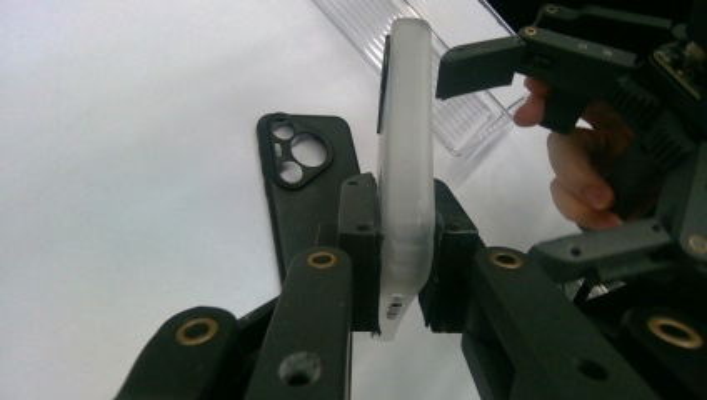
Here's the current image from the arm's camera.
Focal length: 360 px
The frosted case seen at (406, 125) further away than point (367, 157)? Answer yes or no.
no
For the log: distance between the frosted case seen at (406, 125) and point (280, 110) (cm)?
Approximately 22.0 cm.
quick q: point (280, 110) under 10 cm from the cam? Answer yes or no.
no
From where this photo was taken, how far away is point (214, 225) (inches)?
Point (214, 225) sits about 9.4 in away.
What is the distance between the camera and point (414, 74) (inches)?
Roughly 4.0 in from the viewpoint.
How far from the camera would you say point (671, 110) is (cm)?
14.1 cm, roughly.
